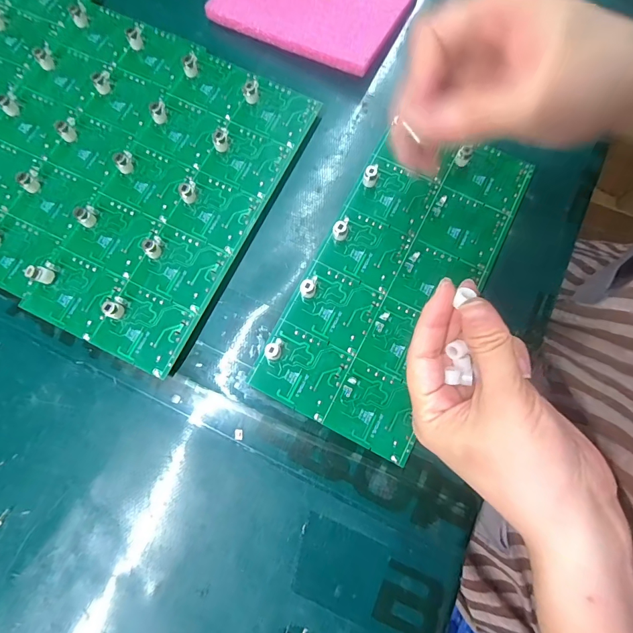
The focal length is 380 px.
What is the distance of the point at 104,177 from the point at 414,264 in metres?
0.224

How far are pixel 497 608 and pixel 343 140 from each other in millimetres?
359

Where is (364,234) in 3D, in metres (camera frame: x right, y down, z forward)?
(0.033, -0.056, 0.263)

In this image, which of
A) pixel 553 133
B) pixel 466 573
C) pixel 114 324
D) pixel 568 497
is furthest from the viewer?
pixel 466 573

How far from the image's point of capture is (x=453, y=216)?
26.7cm

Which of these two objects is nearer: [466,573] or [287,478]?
[287,478]

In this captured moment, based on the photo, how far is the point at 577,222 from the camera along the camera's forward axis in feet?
0.932

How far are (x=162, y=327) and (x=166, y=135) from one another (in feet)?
0.469

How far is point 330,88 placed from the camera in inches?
12.11

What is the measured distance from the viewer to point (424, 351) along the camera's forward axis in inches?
7.86

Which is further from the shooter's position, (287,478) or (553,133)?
(287,478)

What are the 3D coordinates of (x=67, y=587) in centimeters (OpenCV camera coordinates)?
(-14.1, 15.3, 21.7)

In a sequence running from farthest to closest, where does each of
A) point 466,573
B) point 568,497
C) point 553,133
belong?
point 466,573 > point 553,133 > point 568,497

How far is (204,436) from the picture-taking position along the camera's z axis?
9.33 inches

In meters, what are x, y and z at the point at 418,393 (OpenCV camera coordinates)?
(0.054, 0.040, 0.202)

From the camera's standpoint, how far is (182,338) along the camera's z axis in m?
0.245

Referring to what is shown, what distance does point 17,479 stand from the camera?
0.757 ft

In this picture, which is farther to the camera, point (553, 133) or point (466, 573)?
point (466, 573)

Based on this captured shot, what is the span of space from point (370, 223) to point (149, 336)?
16.3 centimetres

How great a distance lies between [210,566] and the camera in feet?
0.722

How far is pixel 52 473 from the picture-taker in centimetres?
23.2

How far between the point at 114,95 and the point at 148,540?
12.11 inches

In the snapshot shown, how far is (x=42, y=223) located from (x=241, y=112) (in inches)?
6.28
